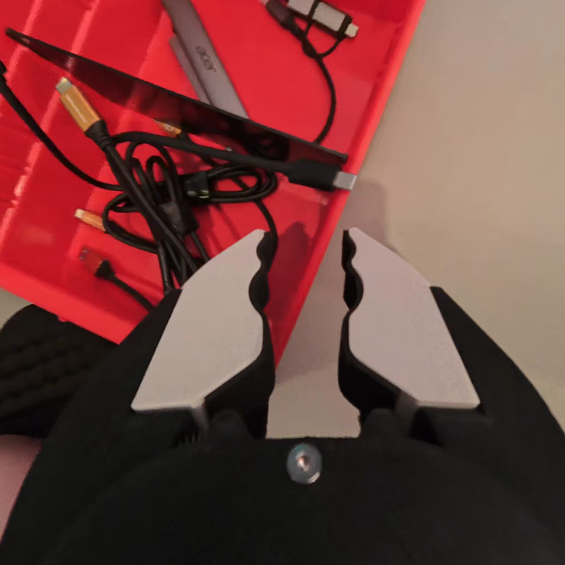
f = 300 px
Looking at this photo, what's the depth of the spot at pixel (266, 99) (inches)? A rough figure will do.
roughly 9 in

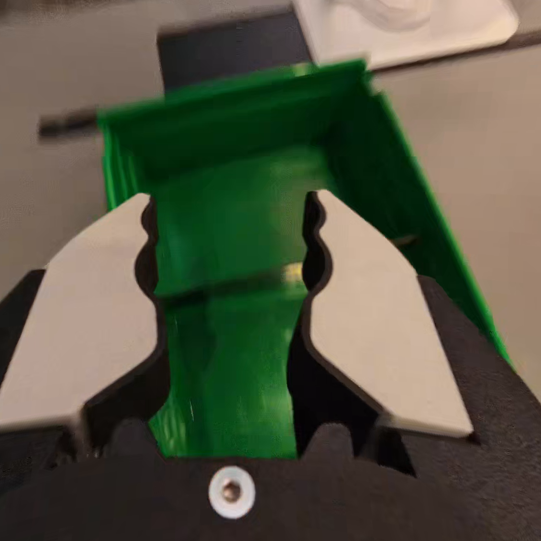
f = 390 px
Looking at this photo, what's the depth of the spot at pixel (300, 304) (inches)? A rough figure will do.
roughly 14 in

